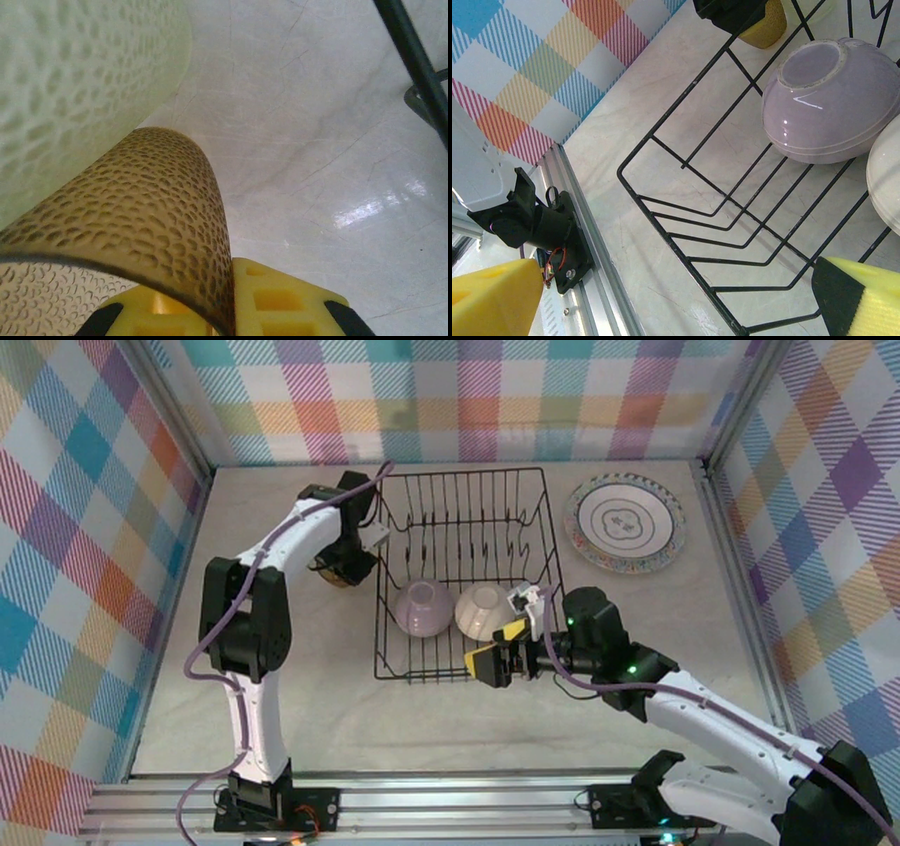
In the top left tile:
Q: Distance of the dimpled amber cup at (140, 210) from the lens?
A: 6 centimeters
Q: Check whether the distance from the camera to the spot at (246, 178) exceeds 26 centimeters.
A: no
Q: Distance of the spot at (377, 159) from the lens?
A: 12 centimeters
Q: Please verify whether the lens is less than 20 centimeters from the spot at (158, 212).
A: yes
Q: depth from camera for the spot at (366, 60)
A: 11 centimeters
